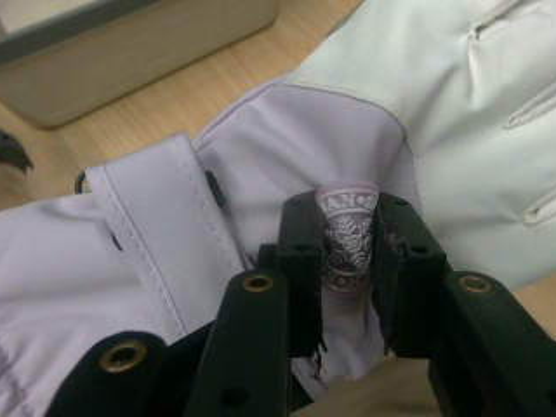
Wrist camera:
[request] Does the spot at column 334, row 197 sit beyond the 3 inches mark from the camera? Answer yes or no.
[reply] yes
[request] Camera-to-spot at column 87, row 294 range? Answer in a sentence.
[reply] Its depth is about 6.6 inches.
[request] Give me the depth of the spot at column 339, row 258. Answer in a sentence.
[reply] Its depth is about 4.0 inches.
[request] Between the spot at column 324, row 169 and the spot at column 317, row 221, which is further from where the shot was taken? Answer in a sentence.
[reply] The spot at column 324, row 169 is the more distant one.
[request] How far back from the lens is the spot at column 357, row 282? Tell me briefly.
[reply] 4.1 inches from the camera.
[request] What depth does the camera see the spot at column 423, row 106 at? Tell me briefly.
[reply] 4.0 inches from the camera.
